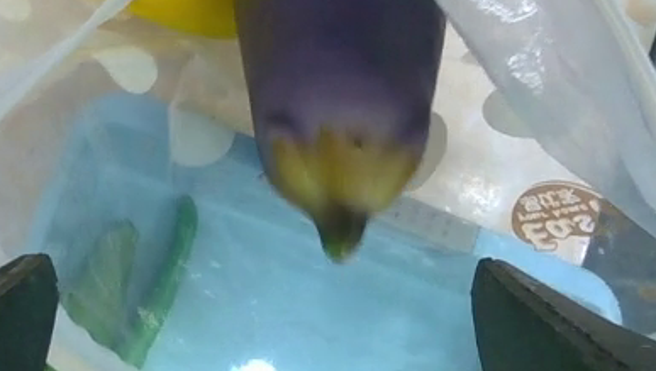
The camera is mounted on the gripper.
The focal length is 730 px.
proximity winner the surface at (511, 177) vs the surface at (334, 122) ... the surface at (334, 122)
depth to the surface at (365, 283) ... 33.6 cm
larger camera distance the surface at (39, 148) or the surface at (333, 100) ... the surface at (39, 148)
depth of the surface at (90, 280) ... 29.9 cm
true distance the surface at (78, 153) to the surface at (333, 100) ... 15.0 cm
